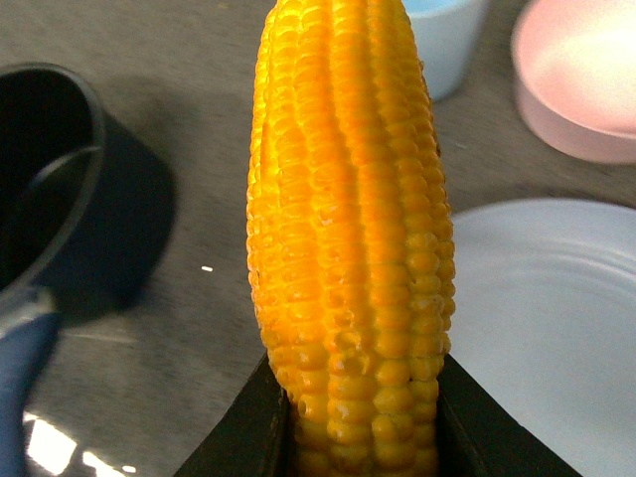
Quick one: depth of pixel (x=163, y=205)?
298 millimetres
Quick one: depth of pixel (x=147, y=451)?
249 millimetres
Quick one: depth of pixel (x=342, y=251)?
71 millimetres
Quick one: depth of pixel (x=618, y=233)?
221 millimetres
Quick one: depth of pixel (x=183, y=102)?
352 millimetres
